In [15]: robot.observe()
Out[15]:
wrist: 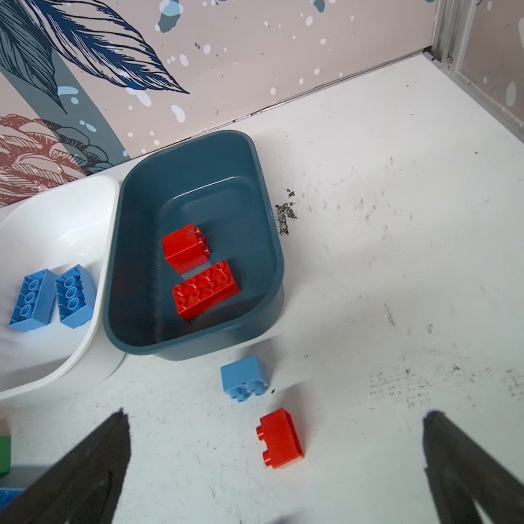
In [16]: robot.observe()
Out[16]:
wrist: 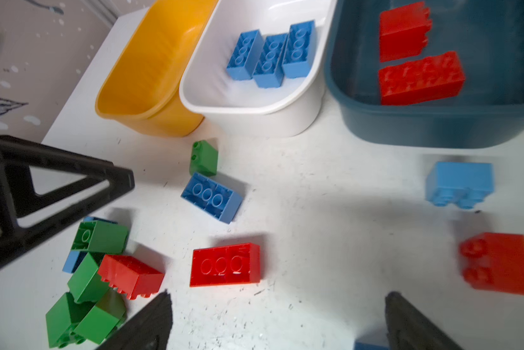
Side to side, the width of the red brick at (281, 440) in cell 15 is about 23 mm.
